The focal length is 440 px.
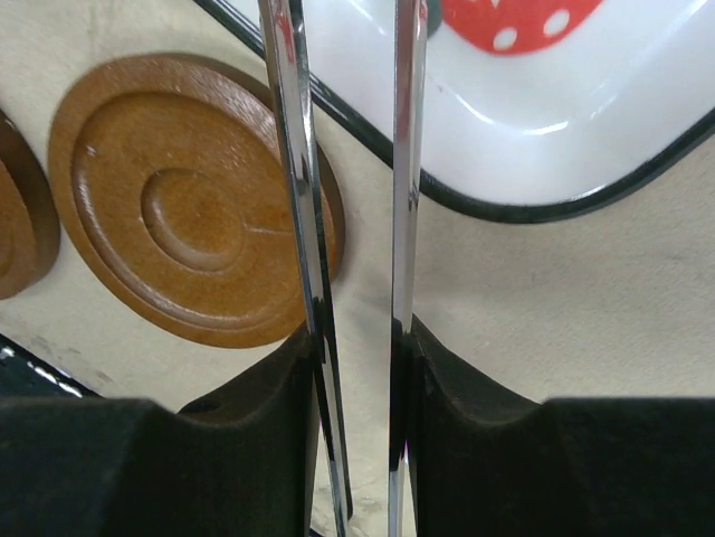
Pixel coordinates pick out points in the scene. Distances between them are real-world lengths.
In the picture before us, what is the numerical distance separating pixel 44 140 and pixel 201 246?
7.1cm

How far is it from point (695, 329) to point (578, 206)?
71 mm

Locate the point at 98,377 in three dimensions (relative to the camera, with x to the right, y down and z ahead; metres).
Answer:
(-0.142, 0.055, 0.232)

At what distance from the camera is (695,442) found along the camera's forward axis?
0.03 meters

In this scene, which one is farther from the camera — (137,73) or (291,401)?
(137,73)

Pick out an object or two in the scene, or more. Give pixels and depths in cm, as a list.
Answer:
- metal tweezers [299,168]: 8.5 cm

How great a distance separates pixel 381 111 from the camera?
118 millimetres

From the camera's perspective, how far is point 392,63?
0.385ft

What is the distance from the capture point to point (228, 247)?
0.16 meters

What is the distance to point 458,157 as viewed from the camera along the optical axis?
0.395 ft

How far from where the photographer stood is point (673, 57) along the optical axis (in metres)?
0.10

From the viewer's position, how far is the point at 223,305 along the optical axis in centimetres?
17.2

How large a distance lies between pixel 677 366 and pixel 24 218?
0.25m

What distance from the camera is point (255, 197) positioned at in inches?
5.71

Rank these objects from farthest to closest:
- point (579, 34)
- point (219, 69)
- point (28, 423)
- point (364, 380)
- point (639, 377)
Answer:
point (364, 380), point (639, 377), point (219, 69), point (579, 34), point (28, 423)

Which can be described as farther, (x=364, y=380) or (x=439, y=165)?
(x=364, y=380)

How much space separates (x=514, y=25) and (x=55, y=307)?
0.23 metres

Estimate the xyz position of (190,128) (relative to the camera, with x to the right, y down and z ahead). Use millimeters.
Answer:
(-55, -46, 137)
